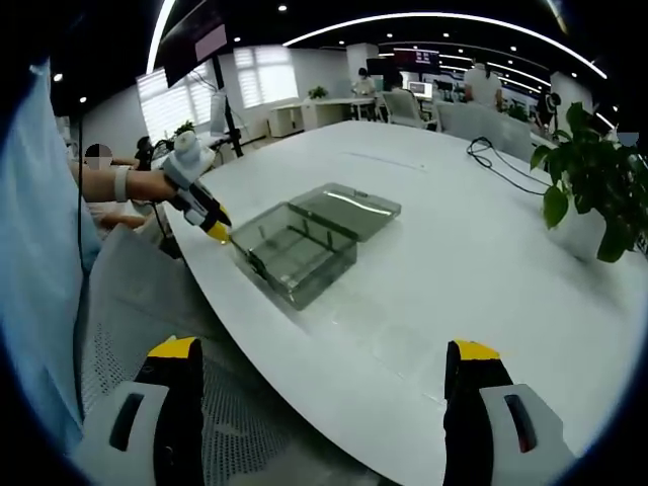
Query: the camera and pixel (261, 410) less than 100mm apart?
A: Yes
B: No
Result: B
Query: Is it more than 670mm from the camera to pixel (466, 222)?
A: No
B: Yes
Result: A
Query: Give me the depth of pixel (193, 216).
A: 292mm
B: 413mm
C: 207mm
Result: A
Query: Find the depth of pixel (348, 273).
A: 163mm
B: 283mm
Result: B
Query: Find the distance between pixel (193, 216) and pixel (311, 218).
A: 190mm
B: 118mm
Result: A
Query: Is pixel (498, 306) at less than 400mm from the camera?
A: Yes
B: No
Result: A
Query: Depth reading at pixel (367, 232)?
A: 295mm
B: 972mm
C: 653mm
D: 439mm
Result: A
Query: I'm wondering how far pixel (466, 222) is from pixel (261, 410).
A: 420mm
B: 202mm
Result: A
